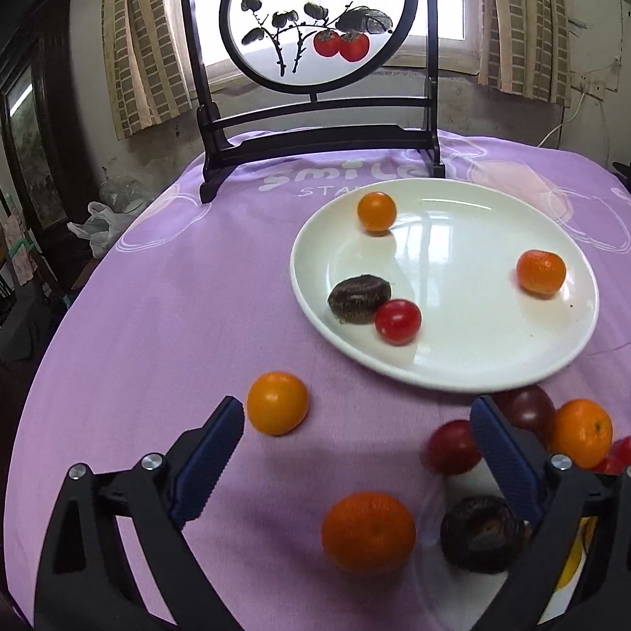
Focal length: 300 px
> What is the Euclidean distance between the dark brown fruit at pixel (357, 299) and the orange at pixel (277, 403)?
8.4 cm.
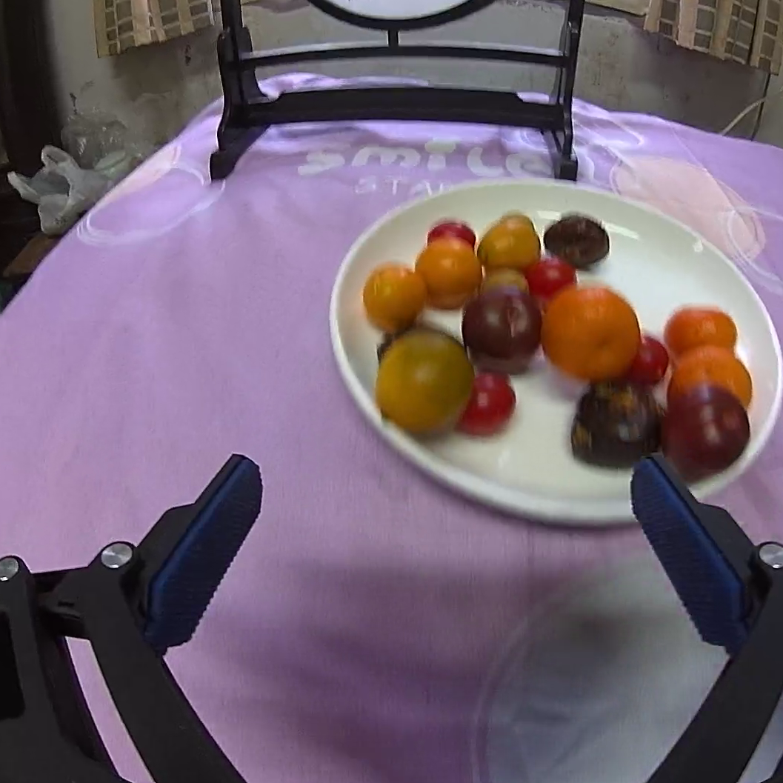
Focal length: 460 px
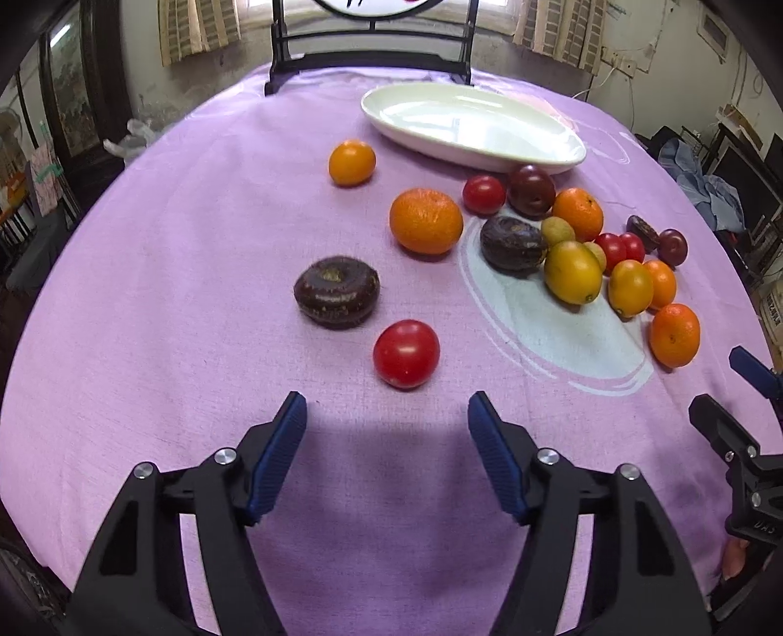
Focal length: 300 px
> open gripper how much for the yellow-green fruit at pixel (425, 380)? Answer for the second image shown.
3.7 cm.
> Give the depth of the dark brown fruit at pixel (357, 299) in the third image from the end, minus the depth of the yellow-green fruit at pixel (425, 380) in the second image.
2.9 cm.
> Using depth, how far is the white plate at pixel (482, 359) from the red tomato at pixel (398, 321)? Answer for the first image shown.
6.4 cm.
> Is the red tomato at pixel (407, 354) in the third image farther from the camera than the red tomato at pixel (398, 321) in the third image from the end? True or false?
False.
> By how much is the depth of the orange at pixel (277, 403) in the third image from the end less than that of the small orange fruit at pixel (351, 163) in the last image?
4.7 cm.
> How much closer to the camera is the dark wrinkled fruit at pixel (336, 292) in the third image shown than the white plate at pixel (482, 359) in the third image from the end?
4.7 cm.
